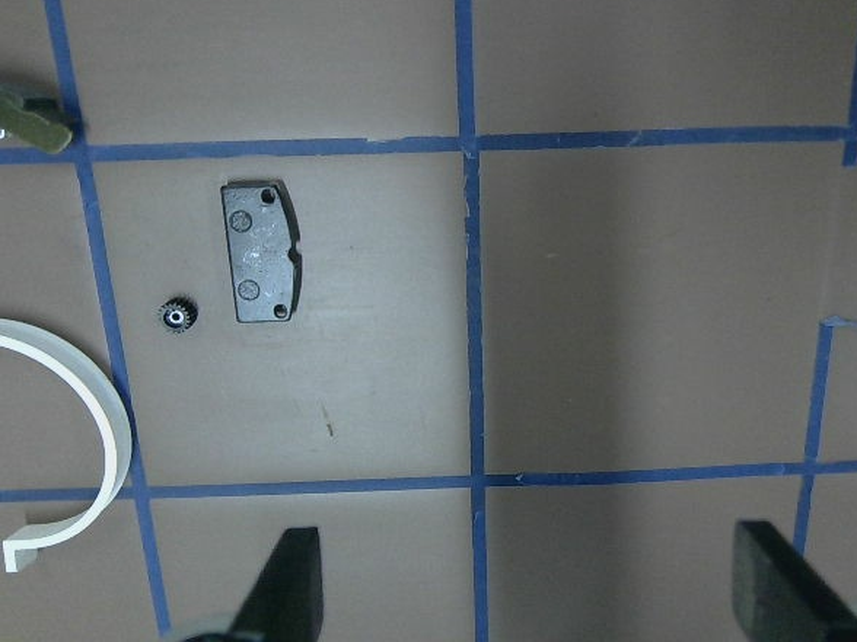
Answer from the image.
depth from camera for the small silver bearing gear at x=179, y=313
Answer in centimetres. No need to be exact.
44 cm.
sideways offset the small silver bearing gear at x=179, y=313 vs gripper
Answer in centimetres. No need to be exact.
Left by 20 cm.
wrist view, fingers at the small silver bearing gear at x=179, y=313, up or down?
Up.
